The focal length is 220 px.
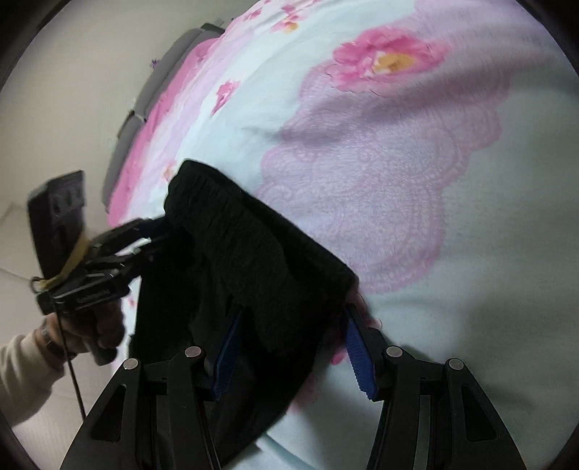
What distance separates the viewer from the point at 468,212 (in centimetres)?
6.4

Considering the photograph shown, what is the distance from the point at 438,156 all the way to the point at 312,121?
0.07 meters

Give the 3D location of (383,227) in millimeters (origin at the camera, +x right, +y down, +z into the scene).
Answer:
(39, -9, 89)

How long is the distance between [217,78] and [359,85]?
296mm

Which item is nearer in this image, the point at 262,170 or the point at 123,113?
the point at 262,170

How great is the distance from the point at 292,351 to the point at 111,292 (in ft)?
0.42

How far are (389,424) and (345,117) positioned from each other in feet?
0.43

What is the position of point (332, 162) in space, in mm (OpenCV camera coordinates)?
(21, -44, 107)

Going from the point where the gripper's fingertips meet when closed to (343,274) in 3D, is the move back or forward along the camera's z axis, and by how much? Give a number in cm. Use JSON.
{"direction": "back", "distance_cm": 3.2}

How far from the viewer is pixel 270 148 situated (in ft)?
0.45

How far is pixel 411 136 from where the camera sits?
80 mm

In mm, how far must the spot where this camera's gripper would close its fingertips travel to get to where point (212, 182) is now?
107

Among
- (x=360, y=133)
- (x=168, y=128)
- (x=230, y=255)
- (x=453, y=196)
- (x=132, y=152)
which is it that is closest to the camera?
(x=453, y=196)

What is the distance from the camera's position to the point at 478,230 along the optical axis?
0.199ft

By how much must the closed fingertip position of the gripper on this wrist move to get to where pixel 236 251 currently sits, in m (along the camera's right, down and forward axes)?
(-0.035, -0.034, 0.006)

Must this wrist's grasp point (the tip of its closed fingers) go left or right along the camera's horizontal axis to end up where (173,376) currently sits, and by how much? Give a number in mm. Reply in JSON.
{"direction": "left", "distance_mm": 40}

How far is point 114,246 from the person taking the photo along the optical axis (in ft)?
0.57

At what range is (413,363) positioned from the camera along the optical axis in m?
0.06

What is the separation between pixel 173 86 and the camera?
0.94 m

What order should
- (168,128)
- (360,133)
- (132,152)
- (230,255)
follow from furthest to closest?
1. (132,152)
2. (168,128)
3. (230,255)
4. (360,133)

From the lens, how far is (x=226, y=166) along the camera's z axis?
0.17m

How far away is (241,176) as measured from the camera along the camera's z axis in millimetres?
157

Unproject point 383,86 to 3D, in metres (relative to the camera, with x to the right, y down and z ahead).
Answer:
(0.046, -0.081, 0.084)

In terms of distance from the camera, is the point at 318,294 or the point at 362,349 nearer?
the point at 362,349

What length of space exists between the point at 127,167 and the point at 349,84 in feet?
5.42

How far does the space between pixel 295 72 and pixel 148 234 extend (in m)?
0.20

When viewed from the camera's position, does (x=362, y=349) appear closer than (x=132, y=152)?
Yes
